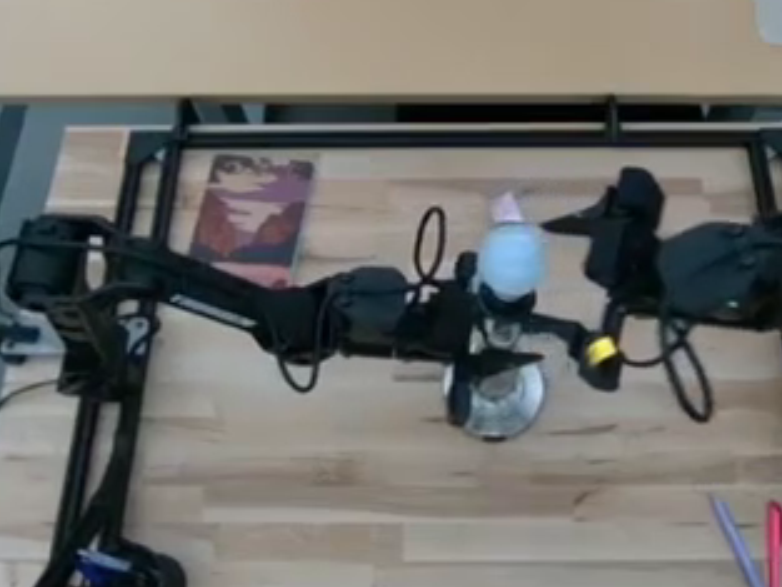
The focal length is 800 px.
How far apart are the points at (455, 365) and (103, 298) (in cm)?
34.7
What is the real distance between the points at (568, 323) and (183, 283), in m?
0.35
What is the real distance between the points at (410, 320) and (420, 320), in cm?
1.0
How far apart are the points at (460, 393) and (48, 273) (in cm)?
39.2
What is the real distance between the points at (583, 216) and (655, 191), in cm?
6.4
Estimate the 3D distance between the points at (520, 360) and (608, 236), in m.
0.28
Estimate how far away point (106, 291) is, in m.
0.69
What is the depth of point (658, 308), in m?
0.63
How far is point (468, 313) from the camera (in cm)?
78.1
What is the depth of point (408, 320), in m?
0.82
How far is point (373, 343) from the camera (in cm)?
82.0
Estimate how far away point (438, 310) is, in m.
0.79
